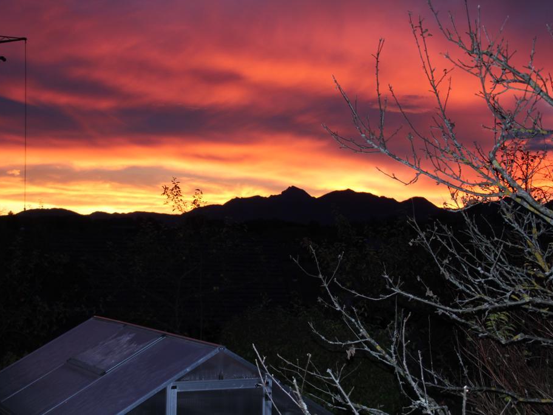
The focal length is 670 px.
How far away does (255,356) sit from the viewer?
37.0 feet

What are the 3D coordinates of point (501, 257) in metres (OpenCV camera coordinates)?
(1.79, 0.40, 5.36)

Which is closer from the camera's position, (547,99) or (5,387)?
(547,99)

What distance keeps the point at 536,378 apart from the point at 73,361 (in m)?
5.60

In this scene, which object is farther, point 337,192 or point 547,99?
point 337,192

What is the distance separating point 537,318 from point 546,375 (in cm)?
83

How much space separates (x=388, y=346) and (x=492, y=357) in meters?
4.49

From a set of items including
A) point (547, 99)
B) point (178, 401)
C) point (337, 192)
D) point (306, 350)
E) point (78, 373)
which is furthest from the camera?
point (337, 192)

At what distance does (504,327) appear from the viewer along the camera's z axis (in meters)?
6.99

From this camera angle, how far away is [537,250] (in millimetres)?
4549

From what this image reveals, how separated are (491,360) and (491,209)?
3.74 meters

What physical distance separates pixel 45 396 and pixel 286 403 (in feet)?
9.53

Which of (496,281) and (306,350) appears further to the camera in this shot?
(306,350)

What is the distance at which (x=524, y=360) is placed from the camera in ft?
22.0

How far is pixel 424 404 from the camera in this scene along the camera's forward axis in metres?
3.52

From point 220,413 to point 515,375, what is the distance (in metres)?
2.98

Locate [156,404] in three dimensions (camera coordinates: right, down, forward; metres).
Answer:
(-1.20, 1.97, 6.66)

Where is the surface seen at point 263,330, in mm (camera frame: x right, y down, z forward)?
(-237, 2290, 12443)

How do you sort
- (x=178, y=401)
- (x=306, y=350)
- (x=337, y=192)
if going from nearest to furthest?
(x=178, y=401) → (x=306, y=350) → (x=337, y=192)

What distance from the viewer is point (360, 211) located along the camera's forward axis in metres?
23.3

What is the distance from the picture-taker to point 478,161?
4.17m

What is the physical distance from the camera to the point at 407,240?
51.4 ft

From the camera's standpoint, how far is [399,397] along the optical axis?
10541 millimetres
